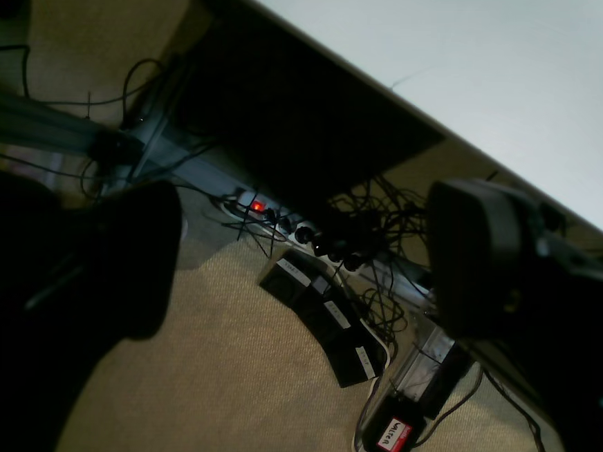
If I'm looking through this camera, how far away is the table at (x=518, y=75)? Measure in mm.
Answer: 159
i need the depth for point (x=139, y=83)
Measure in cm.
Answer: 86.2
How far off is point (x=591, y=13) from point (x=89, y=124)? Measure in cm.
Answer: 69.3
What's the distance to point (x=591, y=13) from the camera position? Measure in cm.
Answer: 15.7
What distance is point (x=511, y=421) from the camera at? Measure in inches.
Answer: 37.9
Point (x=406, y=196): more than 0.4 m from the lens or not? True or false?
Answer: true
